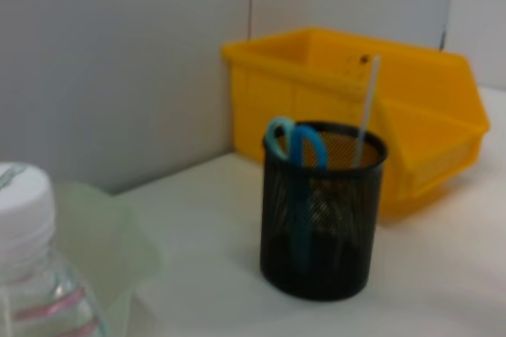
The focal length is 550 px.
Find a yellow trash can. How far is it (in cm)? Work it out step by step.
Location: (433, 118)
Edge pixels: (230, 102), (480, 147)
Span in pixels = √((480 - 230)² + (147 - 102)²) = 254 px
True span ≈ 24.3 cm
Distance = focal length · true span / span in pixels = 550 · 24.3 / 254 = 52.6 cm
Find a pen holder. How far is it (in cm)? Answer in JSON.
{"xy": [321, 210], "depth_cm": 36.5}
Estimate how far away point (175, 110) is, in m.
0.544
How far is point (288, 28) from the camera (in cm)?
62.7
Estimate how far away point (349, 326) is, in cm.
37.2
